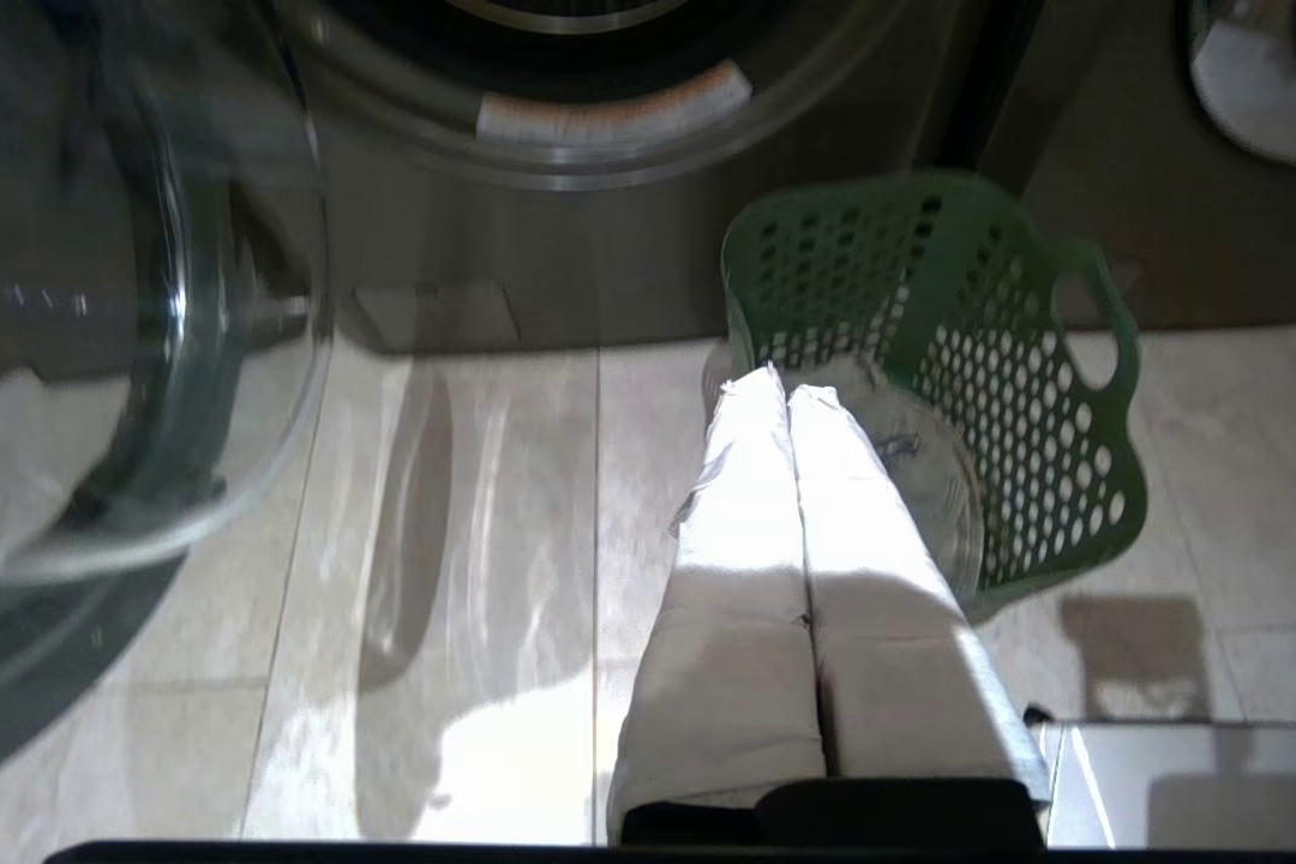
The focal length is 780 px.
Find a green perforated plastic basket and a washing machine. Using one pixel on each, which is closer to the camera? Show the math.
Green perforated plastic basket: at (897, 271), depth ≈ 80.2 cm
Washing machine: at (561, 133), depth ≈ 69.2 cm
Compare the depths: 69.2 < 80.2
Closer: washing machine
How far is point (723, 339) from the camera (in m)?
0.978
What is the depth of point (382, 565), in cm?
85.1
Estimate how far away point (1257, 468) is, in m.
0.918
